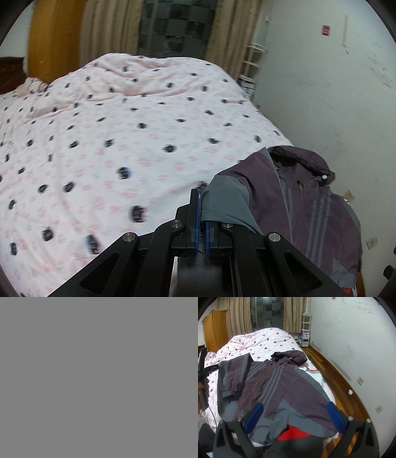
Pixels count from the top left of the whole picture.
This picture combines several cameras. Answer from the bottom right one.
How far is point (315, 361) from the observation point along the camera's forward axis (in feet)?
4.97

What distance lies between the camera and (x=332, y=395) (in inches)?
12.57

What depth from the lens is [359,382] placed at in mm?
725

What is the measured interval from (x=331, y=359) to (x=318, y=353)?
1.480 feet

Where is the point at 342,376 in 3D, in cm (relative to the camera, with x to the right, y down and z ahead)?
(74.7, -4.8, 103.8)

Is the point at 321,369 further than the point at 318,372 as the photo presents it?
Yes

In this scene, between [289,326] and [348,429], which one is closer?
[348,429]

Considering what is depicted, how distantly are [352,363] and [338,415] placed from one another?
107.4cm

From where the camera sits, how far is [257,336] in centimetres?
77.9

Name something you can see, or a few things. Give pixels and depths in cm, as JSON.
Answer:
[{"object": "bed", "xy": [267, 343], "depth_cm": 75.5}]

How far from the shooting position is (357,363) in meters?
0.71

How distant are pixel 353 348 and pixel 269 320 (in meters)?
2.10

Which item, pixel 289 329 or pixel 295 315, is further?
pixel 289 329

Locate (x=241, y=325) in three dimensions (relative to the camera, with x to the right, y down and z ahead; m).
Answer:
(-1.476, -1.484, 1.259)

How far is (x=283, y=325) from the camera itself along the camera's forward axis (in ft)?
5.67

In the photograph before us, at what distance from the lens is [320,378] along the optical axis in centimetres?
32.4

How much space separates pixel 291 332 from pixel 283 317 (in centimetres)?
51.8

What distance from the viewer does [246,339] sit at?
29.89 inches
